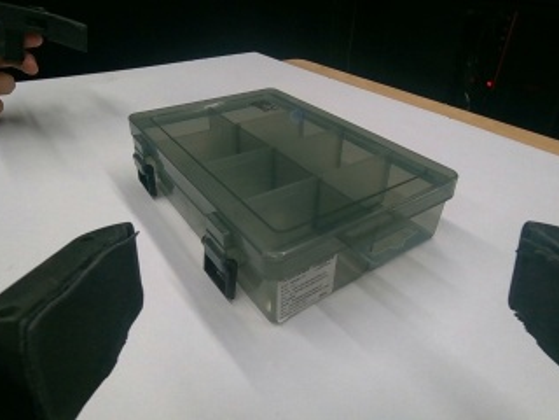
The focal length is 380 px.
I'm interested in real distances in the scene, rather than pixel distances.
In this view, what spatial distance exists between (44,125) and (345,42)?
1.323 meters

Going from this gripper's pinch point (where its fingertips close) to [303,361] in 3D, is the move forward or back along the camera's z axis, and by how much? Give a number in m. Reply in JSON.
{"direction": "forward", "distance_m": 0.055}

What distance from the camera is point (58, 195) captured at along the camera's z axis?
28.3 cm

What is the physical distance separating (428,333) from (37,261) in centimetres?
21.7

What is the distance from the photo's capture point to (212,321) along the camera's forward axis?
7.33 inches

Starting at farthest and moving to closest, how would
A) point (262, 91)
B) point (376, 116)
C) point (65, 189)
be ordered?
point (376, 116)
point (262, 91)
point (65, 189)

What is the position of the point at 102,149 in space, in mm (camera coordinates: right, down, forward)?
(-160, -55, 348)

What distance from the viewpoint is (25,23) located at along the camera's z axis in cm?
34.8

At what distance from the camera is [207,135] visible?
0.277 m

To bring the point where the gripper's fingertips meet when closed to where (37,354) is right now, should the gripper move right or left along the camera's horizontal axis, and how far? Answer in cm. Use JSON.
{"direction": "left", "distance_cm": 4.8}

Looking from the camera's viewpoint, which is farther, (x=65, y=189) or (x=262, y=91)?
(x=262, y=91)

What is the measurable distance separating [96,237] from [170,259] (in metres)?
0.146

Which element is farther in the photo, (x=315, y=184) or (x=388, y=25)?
(x=388, y=25)

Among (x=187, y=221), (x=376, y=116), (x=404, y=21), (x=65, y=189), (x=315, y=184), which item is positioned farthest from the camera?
(x=404, y=21)

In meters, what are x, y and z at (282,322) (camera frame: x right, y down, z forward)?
(0.001, 0.055, 0.184)

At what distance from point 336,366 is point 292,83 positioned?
0.437 meters

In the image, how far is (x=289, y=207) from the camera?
202 millimetres

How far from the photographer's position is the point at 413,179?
0.213 meters

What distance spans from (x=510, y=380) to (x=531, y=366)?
0.014 meters

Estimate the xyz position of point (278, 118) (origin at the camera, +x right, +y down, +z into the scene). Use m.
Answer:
(0.000, -0.074, 0.307)

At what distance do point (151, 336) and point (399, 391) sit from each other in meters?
0.113

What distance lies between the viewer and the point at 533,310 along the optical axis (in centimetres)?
7.8

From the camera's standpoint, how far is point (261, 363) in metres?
0.167

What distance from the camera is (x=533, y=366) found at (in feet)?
0.540

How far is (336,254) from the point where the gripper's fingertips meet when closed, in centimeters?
7.2

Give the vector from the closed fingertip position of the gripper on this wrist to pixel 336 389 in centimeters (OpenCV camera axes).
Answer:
(1.2, 6.8, 4.4)

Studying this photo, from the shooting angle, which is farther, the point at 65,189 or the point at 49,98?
the point at 49,98
